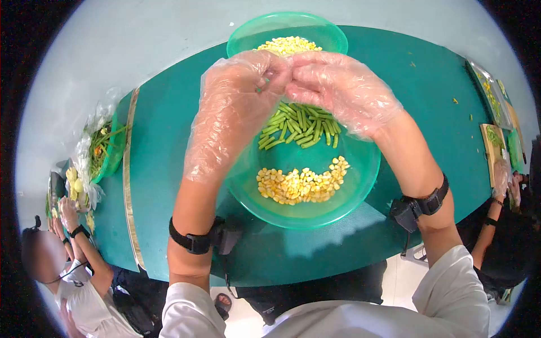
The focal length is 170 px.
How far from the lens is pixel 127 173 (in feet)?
1.134

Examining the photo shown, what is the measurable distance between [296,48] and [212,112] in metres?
0.319

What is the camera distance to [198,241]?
0.202m

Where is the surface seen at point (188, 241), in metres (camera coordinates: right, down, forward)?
(-0.121, 0.083, 0.196)

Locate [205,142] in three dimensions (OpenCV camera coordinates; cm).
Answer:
(-6.9, -3.3, 14.7)

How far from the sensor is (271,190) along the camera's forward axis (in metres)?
0.285

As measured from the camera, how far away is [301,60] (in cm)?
16.5

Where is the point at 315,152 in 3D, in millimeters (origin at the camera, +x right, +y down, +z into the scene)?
(64, -47, 302)

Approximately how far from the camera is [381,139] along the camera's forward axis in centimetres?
17.8

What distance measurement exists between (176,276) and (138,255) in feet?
0.855

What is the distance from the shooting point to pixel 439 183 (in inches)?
6.76

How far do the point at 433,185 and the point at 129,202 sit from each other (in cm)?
66.5

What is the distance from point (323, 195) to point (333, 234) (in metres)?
0.077

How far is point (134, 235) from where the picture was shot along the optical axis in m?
0.338

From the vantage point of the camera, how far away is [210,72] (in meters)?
0.130

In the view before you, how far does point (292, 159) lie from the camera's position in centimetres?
30.6
